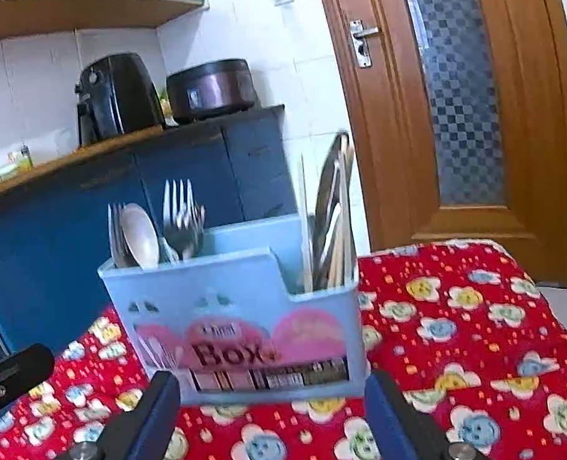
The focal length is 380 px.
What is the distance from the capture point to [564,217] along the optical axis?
1.130 m

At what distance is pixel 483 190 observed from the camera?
1.261m

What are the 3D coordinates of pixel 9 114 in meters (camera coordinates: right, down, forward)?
(-0.872, -0.411, 0.968)

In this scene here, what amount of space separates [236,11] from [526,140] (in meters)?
1.208

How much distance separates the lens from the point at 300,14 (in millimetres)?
1303

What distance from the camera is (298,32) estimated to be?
1.339 m

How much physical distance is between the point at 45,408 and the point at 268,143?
1.231 m

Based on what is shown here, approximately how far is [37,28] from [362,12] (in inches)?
44.39

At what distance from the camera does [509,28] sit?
1.004 m

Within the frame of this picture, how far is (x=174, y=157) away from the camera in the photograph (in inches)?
38.37

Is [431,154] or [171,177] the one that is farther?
[431,154]

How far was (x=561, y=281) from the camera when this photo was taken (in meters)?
1.206

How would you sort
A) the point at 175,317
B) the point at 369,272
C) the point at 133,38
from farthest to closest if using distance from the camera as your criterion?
the point at 133,38
the point at 369,272
the point at 175,317

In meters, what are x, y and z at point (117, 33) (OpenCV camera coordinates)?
(-0.681, -0.858, 1.358)

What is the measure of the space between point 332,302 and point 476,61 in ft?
4.093

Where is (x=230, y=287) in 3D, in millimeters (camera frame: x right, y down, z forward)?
(-35, 37, 246)

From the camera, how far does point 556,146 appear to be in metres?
1.070

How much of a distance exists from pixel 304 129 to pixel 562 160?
3.257ft

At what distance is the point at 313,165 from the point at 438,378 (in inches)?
51.70

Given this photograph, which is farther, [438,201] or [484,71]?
[438,201]

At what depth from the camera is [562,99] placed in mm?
1002

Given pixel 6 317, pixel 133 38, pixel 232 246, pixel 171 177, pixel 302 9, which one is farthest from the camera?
pixel 133 38
